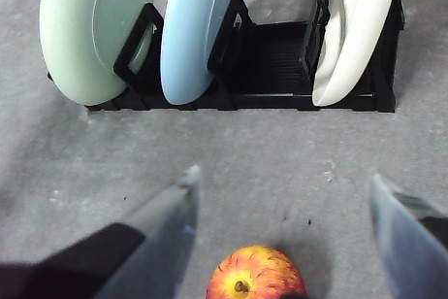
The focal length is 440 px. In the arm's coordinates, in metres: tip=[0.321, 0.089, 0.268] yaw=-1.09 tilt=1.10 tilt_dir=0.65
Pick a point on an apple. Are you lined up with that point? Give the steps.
Apple: at (251, 288)
Spot straight below the gripper: below the picture
Error right in the picture ≈ -0.085 m
Error up in the picture ≈ 0.031 m
Picture right, in the arm's axes = (cos(yaw), sin(yaw)) = (cos(-1.09), sin(-1.09)) = (0.462, -0.887)
Picture up, in the arm's axes = (-sin(yaw), cos(yaw)) = (0.887, 0.462)
Move = error right × picture right + error up × picture up = -0.085 × (0.462, -0.887) + 0.031 × (0.887, 0.462) = (-0.012, 0.090) m
Target = tip + move = (0.321, 0.089) + (-0.012, 0.090) = (0.309, 0.179) m
Distance to move = √((-0.012)² + 0.090²) = 0.091 m
Lined up (within 0.02 m)? 0.091 ≥ 0.02, so no
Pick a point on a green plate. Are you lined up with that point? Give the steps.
Green plate: at (89, 12)
Spot straight below the gripper: below the picture
Error right in the picture ≈ -0.232 m
Error up in the picture ≈ 0.275 m
Picture right, in the arm's axes = (cos(yaw), sin(yaw)) = (cos(-1.09), sin(-1.09)) = (0.462, -0.887)
Picture up, in the arm's axes = (-sin(yaw), cos(yaw)) = (0.887, 0.462)
Move = error right × picture right + error up × picture up = -0.232 × (0.462, -0.887) + 0.275 × (0.887, 0.462) = (0.137, 0.333) m
Target = tip + move = (0.321, 0.089) + (0.137, 0.333) = (0.458, 0.422) m
Distance to move = √(0.137² + 0.333²) = 0.360 m
Lined up (within 0.02 m)? 0.360 ≥ 0.02, so no
